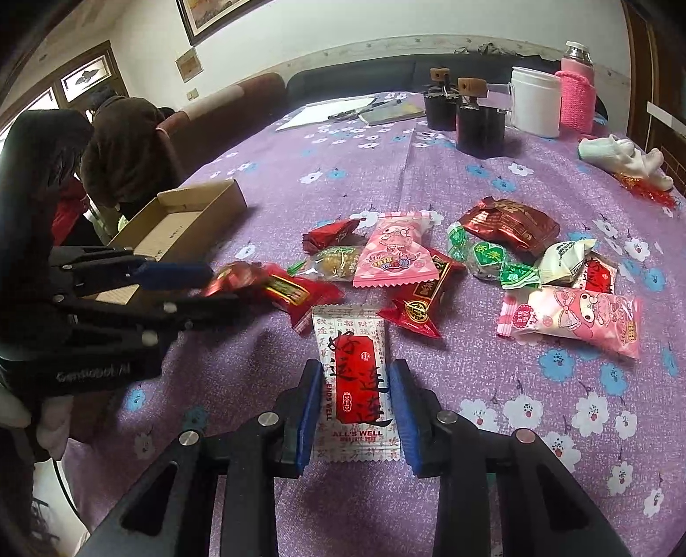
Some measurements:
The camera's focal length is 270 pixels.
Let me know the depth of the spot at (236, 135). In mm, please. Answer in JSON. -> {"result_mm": 1322}
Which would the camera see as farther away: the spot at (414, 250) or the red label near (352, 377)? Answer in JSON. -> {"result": "spot at (414, 250)"}
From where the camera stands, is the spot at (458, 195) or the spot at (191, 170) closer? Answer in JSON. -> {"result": "spot at (458, 195)"}
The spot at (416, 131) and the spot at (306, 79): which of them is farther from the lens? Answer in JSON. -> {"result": "spot at (306, 79)"}
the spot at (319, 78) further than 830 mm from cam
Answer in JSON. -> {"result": true}
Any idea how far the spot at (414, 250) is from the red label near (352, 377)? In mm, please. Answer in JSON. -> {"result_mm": 71}
